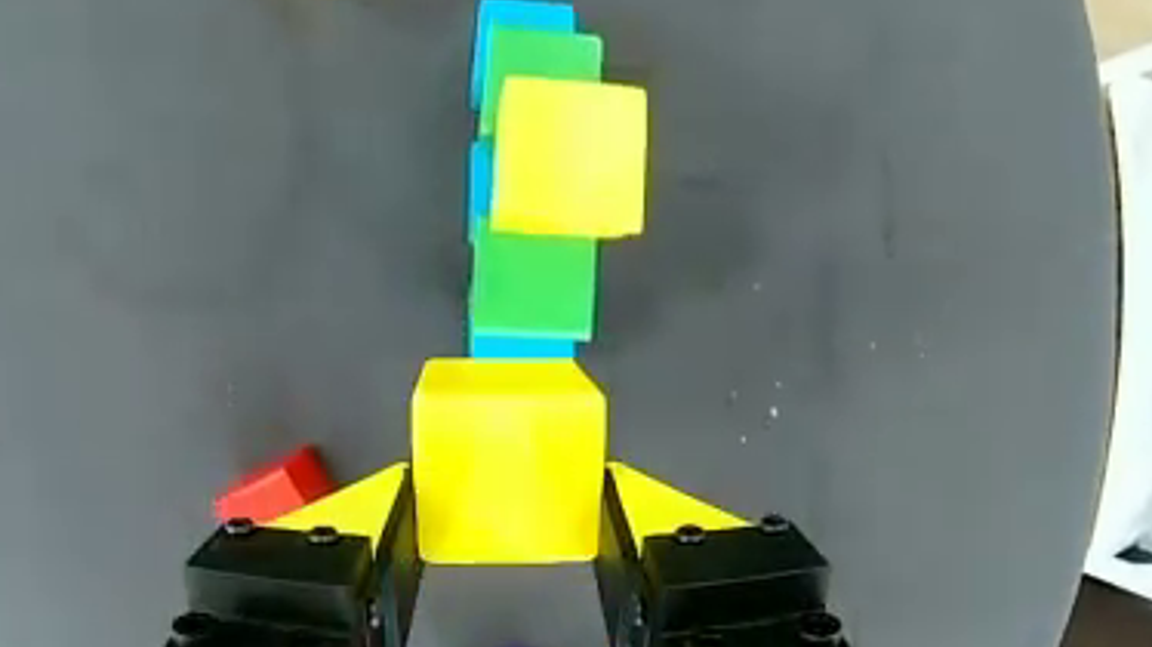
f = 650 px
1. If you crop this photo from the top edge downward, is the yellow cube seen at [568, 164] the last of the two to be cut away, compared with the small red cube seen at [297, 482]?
no
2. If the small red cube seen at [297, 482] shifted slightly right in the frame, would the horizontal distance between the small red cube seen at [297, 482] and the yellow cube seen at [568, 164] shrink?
yes
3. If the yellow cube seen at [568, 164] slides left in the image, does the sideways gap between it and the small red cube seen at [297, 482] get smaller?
yes
